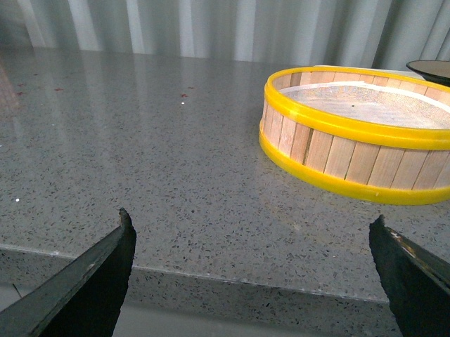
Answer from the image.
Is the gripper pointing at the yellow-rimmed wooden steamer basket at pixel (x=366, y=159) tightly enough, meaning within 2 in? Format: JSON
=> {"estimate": false}
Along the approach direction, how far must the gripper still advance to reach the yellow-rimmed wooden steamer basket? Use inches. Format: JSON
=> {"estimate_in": 4.7}
